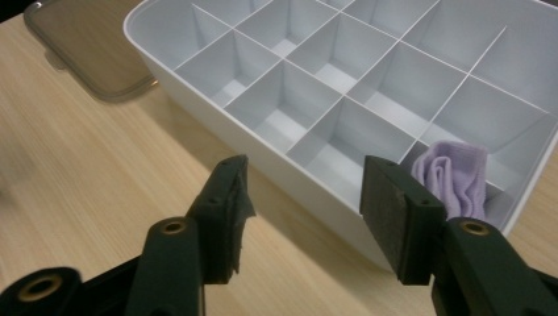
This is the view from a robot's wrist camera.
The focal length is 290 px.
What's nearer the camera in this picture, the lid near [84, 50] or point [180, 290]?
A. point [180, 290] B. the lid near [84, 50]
A. point [180, 290]
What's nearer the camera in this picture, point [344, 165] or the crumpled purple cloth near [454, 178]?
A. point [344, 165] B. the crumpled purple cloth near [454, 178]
B. the crumpled purple cloth near [454, 178]
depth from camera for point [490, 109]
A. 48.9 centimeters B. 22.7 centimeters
B. 22.7 centimeters
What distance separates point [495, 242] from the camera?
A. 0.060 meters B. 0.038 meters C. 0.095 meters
A. 0.060 meters
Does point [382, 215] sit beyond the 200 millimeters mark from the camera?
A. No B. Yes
A. No
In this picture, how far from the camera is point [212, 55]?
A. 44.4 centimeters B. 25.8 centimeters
B. 25.8 centimeters
